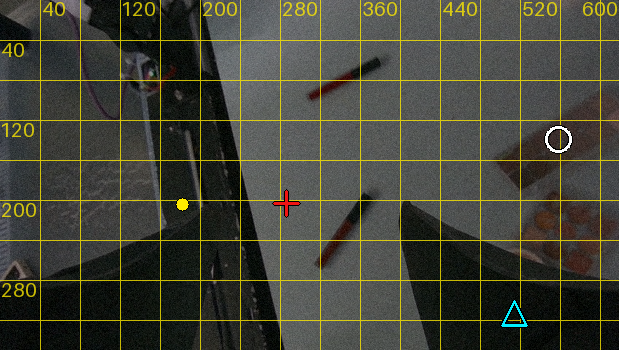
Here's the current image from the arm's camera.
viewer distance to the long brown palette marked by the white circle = 0.325 m
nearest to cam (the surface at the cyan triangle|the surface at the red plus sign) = the surface at the cyan triangle
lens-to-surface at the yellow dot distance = 0.459 m
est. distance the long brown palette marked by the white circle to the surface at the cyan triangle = 0.344 m
